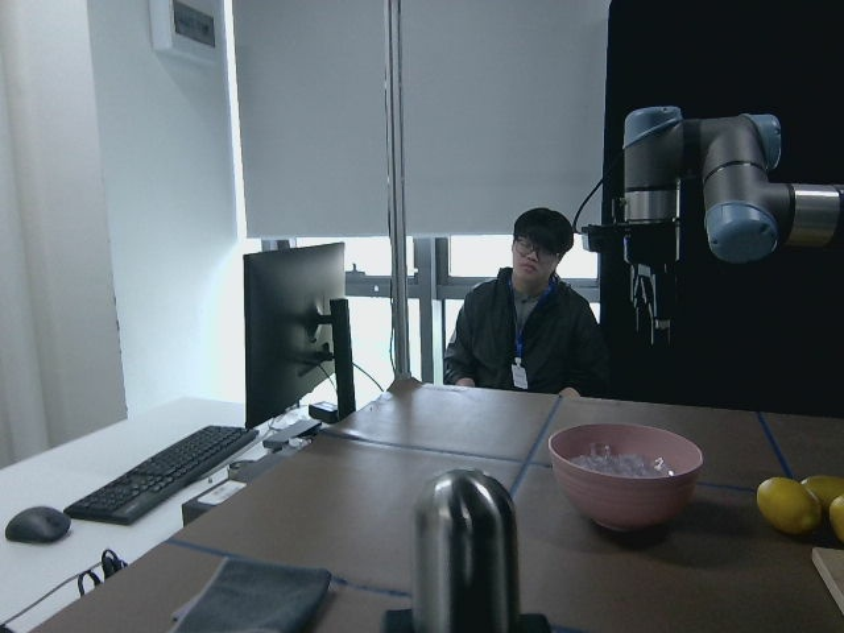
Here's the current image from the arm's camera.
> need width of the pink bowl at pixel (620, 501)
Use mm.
170
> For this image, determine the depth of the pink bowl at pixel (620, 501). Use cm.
74
